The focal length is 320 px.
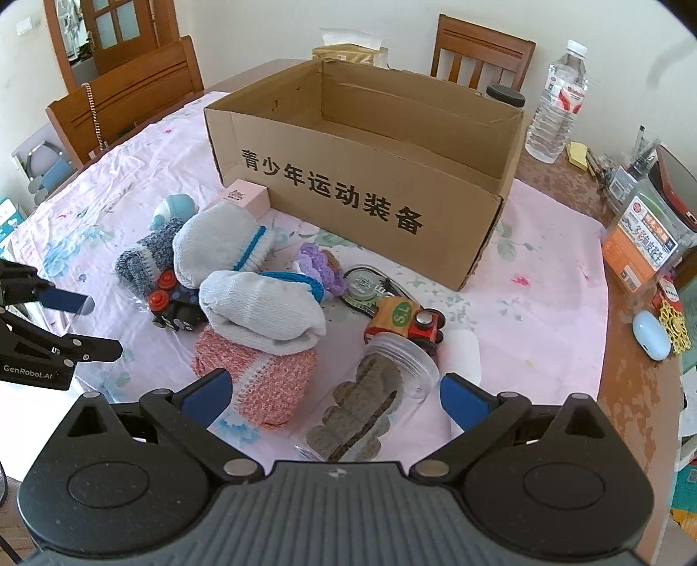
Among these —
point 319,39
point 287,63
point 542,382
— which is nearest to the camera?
point 542,382

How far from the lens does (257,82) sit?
30.2 cm

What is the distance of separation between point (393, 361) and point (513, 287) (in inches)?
6.35

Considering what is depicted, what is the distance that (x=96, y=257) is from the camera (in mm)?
295

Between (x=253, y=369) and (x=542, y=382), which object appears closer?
(x=253, y=369)

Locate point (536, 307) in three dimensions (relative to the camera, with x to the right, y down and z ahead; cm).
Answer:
(18.5, 0.8, 26.0)

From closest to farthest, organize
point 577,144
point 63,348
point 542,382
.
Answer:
point 63,348
point 542,382
point 577,144

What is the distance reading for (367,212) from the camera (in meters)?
0.260

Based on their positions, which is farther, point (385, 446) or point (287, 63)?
point (287, 63)

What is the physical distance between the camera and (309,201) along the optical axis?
29.0cm

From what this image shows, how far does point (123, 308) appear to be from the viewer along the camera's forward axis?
0.258 meters

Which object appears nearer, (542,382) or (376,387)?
(376,387)

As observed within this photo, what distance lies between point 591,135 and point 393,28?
921 millimetres

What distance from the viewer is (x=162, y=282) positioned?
0.787 feet

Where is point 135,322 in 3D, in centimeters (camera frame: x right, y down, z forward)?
(-18.0, 2.1, 24.9)

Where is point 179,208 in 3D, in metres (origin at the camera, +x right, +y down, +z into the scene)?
(-0.151, -0.086, 0.276)

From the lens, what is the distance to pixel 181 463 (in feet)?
0.173

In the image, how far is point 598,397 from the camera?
208mm

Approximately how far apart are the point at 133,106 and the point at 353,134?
0.551 metres

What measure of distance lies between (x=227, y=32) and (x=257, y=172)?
183.9 centimetres

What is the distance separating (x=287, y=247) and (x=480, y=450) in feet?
0.860

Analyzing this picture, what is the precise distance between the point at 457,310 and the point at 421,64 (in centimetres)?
130.9

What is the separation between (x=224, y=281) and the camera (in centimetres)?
18.9
